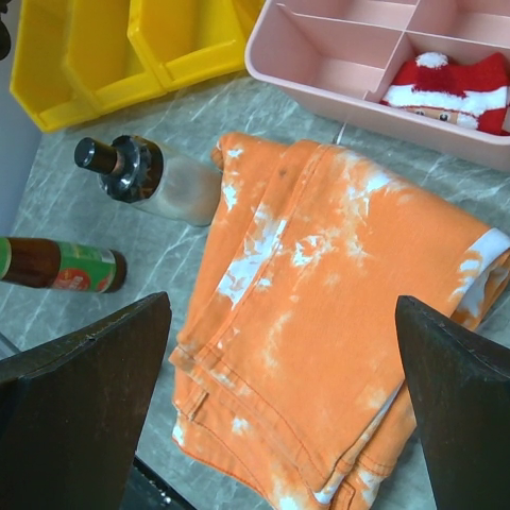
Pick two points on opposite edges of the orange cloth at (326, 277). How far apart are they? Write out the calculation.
True size ≈ 28.7 cm
Opposite edges: (219, 469), (386, 170)
Apparent size = √((386 − 219)² + (469 − 170)²) = 342 px
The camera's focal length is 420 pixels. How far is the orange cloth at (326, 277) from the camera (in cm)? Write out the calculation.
Distance from the camera = focal length × true size / apparent size = 420 × 28.7 / 342 = 35.2 cm
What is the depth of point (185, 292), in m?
0.444
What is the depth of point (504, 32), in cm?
31.5
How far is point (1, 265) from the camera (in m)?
0.384
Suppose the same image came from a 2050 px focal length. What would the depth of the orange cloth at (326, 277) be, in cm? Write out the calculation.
Distance from the camera = focal length × true size / apparent size = 2050 × 28.7 / 342 = 172.0 cm
